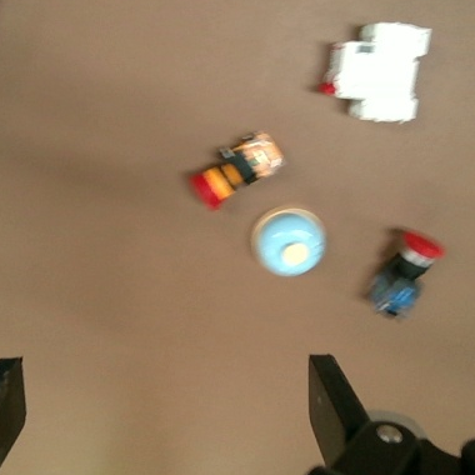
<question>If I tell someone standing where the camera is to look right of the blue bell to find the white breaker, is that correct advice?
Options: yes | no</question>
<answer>yes</answer>
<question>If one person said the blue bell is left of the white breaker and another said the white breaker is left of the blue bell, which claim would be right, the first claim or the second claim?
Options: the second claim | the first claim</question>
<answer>the first claim</answer>
